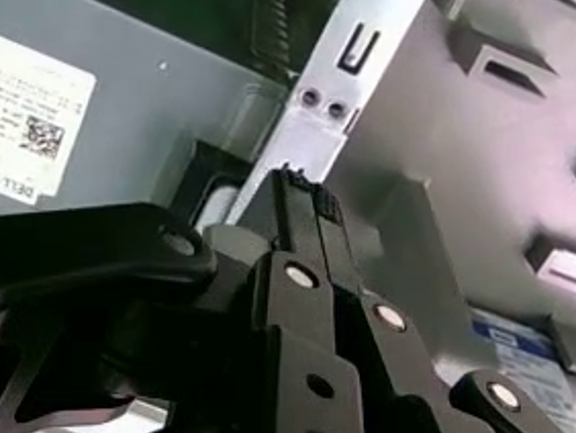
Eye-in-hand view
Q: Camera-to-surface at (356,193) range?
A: The depth is 0.390 m.
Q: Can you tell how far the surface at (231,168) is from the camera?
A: Approximately 0.207 m.
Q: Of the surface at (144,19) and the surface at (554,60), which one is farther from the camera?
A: The surface at (554,60) sits farther back.
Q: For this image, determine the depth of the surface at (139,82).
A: About 0.205 m.
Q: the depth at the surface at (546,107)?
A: I'd say 0.373 m.
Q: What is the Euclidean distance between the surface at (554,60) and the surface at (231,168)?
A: It's about 0.210 m.
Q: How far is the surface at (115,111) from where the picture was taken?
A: The depth is 0.208 m.
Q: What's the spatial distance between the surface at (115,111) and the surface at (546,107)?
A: roughly 0.230 m
